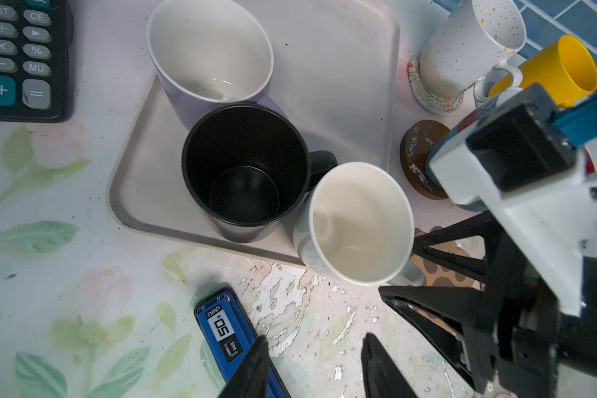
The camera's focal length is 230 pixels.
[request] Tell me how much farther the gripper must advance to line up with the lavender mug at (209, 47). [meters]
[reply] 0.196
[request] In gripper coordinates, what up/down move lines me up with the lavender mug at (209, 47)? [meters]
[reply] 0.118 up
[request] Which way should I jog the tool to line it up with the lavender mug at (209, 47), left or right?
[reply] left
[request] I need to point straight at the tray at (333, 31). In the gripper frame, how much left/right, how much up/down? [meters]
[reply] 0.031 to the right; 0.152 up
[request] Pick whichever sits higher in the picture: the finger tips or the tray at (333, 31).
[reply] the tray at (333, 31)
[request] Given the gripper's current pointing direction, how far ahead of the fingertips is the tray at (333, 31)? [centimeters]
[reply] 33.4
